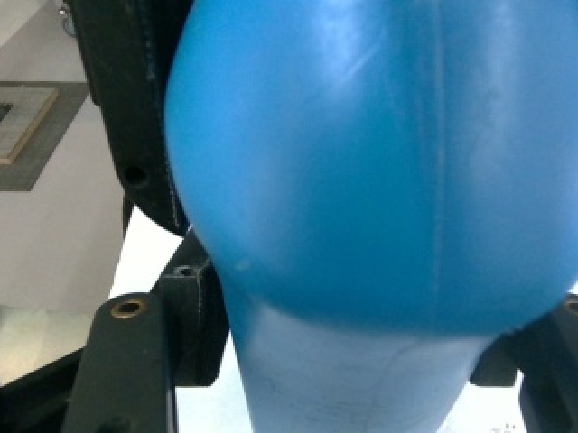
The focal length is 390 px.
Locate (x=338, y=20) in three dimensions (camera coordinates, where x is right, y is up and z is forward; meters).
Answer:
(0.005, 0.022, 0.043)

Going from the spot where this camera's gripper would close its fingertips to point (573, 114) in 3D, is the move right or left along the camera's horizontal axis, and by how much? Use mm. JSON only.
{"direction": "right", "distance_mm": 23}

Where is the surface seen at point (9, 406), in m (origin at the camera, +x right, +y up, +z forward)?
(-0.044, -0.030, 0.062)

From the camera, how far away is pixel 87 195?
1163 millimetres

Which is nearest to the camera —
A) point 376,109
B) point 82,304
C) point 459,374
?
point 376,109

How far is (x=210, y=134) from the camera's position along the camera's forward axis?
50 mm

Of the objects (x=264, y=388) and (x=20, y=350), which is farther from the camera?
(x=20, y=350)

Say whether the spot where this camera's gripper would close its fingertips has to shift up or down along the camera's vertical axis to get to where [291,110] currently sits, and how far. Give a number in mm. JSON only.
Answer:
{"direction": "up", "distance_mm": 19}

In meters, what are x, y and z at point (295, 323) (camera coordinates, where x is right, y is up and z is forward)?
(0.001, -0.015, 0.054)

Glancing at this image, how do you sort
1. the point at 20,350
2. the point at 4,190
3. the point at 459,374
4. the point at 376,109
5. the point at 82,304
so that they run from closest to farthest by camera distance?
the point at 376,109 < the point at 459,374 < the point at 20,350 < the point at 82,304 < the point at 4,190

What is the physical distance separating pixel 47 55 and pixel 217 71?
2.03 meters

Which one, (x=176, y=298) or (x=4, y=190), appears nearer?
(x=176, y=298)

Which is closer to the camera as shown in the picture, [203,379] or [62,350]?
[203,379]

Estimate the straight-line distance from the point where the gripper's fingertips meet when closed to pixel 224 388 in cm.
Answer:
14.7

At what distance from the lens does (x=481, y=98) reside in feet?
0.14

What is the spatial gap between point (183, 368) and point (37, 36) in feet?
7.19

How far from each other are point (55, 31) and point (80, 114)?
2.274ft

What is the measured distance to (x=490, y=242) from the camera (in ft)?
0.15

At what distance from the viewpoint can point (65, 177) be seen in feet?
3.97

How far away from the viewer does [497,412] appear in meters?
0.21

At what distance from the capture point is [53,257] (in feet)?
3.37

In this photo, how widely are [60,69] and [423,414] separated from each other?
190.2 cm

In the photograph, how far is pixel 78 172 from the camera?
122.9cm

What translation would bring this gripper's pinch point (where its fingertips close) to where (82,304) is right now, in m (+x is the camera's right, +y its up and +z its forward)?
(-0.508, -0.205, 0.833)

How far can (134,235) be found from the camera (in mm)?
286

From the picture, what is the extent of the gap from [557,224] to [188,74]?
0.161 feet

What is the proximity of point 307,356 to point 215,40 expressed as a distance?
0.152ft
